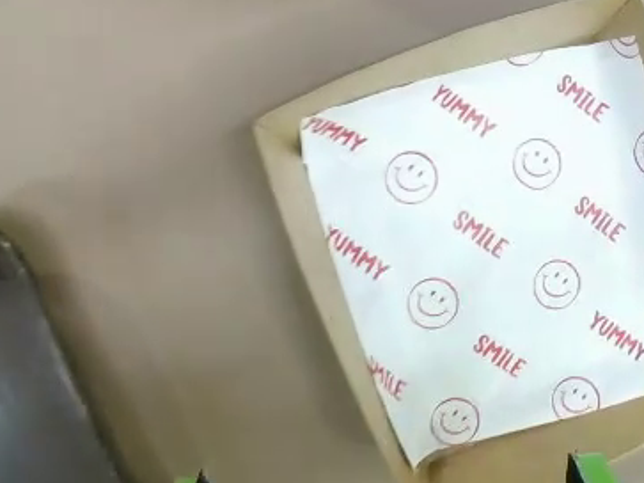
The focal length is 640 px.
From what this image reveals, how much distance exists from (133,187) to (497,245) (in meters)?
0.130

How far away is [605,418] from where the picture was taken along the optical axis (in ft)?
0.715

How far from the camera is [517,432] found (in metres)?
0.224

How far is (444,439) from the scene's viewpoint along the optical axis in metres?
0.223

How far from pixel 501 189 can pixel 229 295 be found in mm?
102

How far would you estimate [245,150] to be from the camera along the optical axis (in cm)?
22.0

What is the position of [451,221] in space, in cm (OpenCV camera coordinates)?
(4.5, -0.7, 21.9)

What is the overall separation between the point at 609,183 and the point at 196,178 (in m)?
0.147

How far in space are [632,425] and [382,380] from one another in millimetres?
94

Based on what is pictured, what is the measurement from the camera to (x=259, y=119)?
0.214m

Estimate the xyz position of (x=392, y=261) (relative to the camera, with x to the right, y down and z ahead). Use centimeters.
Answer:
(2.4, 0.7, 22.0)

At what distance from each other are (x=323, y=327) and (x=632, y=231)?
11.8 cm

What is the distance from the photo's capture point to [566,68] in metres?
0.209

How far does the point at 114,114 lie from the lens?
0.220m

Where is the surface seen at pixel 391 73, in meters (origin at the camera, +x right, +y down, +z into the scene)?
(0.022, -0.056, 0.210)

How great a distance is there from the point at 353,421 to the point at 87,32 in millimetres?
172

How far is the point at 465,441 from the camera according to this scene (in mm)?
224

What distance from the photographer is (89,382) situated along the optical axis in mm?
226
